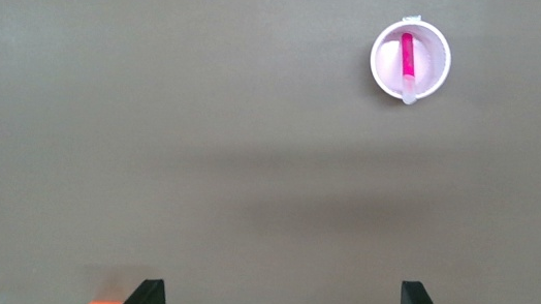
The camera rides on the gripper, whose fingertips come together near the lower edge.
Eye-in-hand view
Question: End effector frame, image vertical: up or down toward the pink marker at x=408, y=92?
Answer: Up

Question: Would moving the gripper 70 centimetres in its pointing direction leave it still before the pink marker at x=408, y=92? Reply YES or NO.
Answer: NO

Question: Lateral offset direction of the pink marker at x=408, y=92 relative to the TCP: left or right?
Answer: Right

